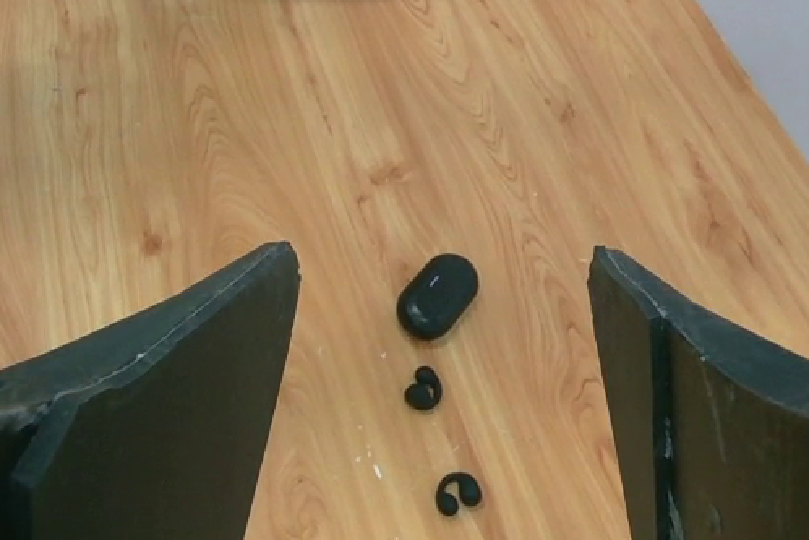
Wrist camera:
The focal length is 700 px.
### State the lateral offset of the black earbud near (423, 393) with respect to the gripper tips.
Looks like 2.4 cm to the left.

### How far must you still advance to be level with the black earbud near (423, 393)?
Around 9.0 cm to go.

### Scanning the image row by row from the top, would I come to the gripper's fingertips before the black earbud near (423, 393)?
Yes.

